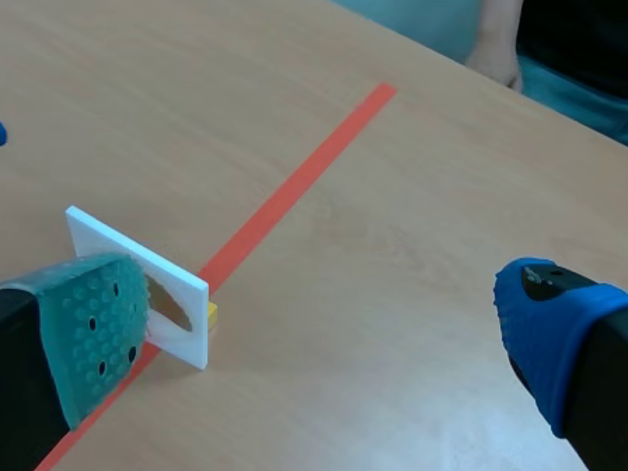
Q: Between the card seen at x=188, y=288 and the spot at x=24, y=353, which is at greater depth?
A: The card seen at x=188, y=288, by depth.
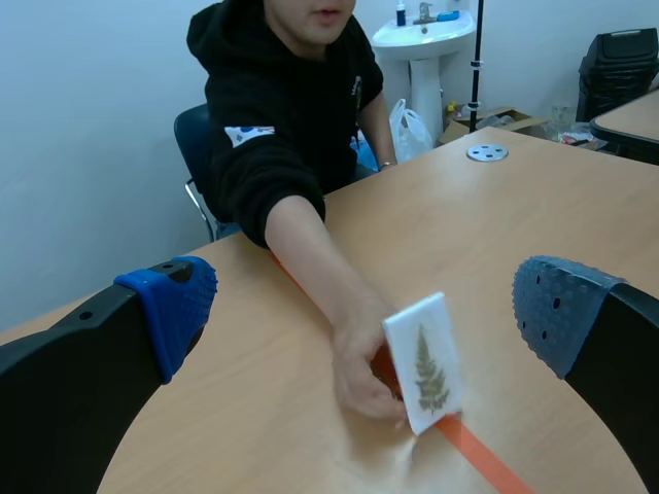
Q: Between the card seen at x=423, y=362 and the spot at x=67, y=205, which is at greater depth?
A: The spot at x=67, y=205, by depth.
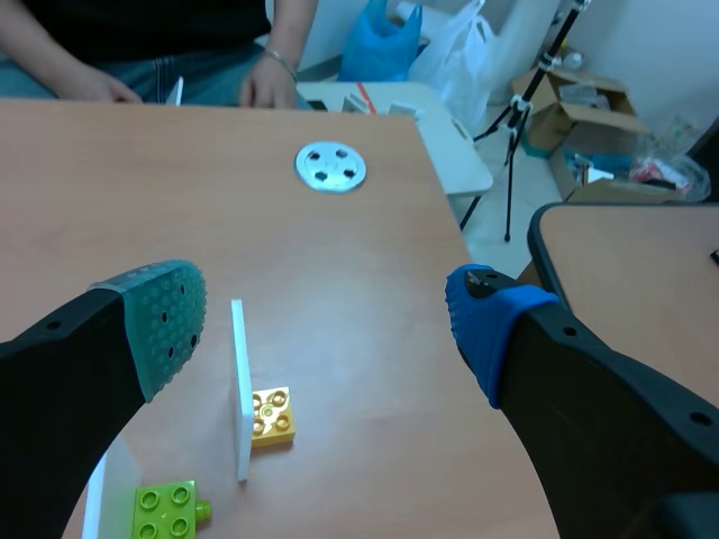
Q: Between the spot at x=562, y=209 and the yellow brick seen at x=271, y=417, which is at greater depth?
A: The spot at x=562, y=209, by depth.
